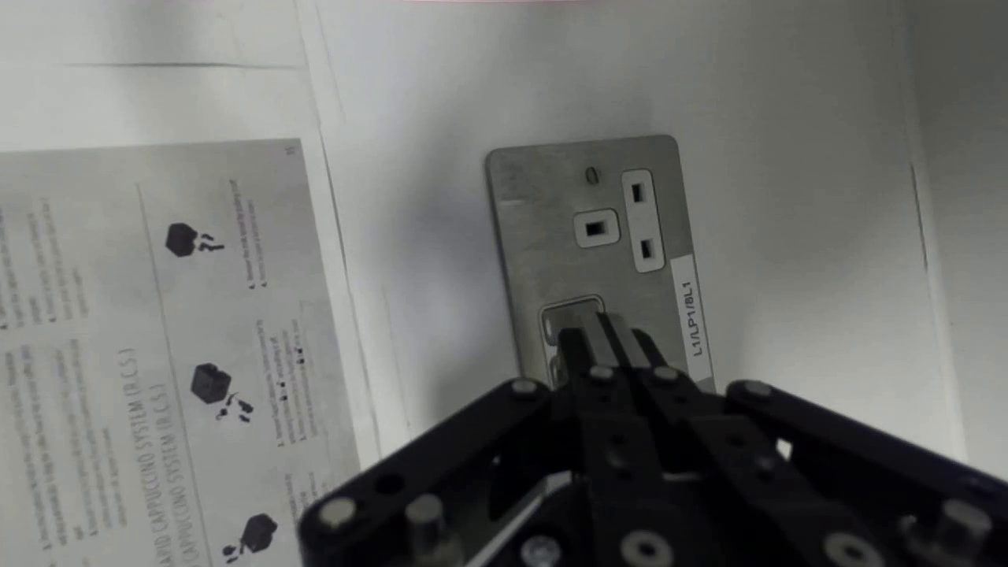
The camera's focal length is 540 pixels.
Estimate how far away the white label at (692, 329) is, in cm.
22.0
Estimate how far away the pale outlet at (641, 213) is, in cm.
21.4
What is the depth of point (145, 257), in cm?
14.4
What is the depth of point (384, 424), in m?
0.169
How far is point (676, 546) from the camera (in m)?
0.070
